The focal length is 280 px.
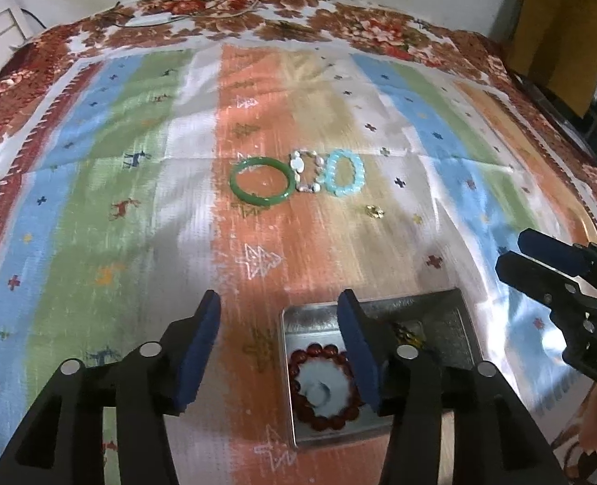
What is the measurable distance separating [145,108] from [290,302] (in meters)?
0.368

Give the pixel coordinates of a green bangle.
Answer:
(263, 180)

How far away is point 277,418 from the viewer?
18.5 cm

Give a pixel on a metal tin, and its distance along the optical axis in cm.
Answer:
[453,316], 19.6 cm

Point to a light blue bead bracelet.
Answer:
(346,174)

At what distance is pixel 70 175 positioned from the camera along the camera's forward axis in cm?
26.8

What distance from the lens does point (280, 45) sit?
21.85 inches

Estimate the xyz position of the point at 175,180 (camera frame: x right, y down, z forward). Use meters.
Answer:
(-0.138, -0.070, 0.292)

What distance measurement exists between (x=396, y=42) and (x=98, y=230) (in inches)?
36.88

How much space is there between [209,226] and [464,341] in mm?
248

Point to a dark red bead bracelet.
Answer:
(315, 403)

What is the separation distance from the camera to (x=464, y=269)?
0.283 m

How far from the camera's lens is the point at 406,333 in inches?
9.09

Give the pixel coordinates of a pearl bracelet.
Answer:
(306, 171)

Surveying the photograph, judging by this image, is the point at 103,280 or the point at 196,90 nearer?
the point at 103,280

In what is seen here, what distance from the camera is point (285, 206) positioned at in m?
0.299

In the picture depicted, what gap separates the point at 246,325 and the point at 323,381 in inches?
3.06

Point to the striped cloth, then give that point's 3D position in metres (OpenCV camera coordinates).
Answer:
(126, 200), at (-0.186, -0.044, 0.265)

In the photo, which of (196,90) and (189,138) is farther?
(196,90)

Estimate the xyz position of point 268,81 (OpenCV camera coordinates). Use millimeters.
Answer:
(-49, -286, 445)

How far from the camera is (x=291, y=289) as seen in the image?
0.812 ft

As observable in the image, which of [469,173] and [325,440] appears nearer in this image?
[325,440]

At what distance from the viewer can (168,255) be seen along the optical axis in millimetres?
241
